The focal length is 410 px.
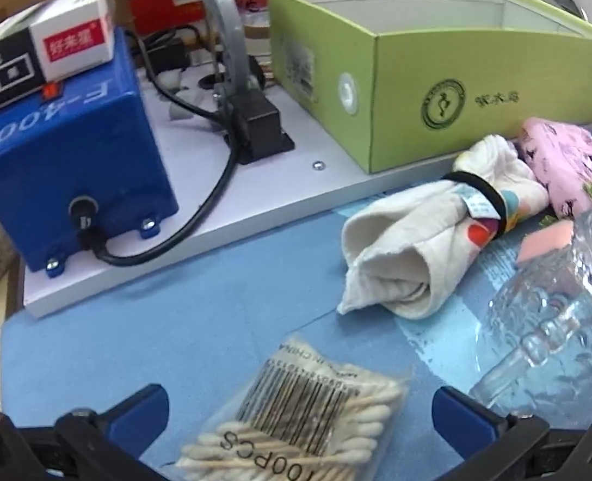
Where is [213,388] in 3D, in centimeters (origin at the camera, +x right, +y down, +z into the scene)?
(-3.7, 6.5, 16.9)

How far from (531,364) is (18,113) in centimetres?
26.3

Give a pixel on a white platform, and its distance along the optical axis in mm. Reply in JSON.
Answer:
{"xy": [204, 244], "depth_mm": 219}

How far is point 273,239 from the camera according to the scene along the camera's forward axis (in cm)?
22.7

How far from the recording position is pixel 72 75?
0.198 m

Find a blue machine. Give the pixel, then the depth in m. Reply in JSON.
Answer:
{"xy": [74, 168], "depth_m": 0.178}

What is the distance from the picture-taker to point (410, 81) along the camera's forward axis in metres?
0.202

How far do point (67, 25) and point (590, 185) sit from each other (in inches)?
12.33

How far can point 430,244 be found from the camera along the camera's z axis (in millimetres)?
170

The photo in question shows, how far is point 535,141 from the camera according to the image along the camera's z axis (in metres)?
0.235

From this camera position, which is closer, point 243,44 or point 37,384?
point 37,384

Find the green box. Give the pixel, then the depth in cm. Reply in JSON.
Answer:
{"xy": [481, 86], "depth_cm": 22.4}

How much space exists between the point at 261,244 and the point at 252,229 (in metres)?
0.010

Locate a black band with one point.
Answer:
(488, 189)

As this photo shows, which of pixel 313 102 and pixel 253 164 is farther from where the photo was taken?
pixel 313 102

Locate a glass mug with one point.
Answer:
[579, 321]

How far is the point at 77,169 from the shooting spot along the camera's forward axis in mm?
180

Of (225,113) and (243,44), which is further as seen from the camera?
(225,113)

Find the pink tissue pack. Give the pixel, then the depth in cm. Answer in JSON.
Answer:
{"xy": [569, 163], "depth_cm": 21.9}

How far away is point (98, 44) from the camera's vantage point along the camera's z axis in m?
0.190

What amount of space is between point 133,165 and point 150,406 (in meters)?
0.127

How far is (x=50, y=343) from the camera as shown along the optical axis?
186 mm

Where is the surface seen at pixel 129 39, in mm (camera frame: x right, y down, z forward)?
(-134, -168, 283)
